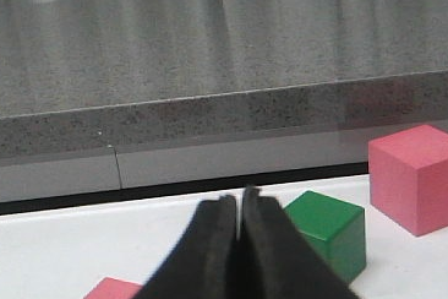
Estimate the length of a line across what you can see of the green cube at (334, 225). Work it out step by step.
Actual size ≈ 6.2 cm
Opposite edges: (304, 193), (365, 258)
Size in pixels = √((365 - 304)² + (258 - 193)²) = 89 px
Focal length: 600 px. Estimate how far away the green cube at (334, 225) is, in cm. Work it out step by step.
Depth = focal length · actual size / size in pixels = 600 · 6.2 / 89 = 41.8 cm
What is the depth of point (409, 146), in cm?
47.4
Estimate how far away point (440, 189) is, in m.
0.45
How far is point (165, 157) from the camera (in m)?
0.55
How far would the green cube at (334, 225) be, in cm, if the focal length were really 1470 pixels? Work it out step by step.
Depth = focal length · actual size / size in pixels = 1470 · 6.2 / 89 = 102.4 cm
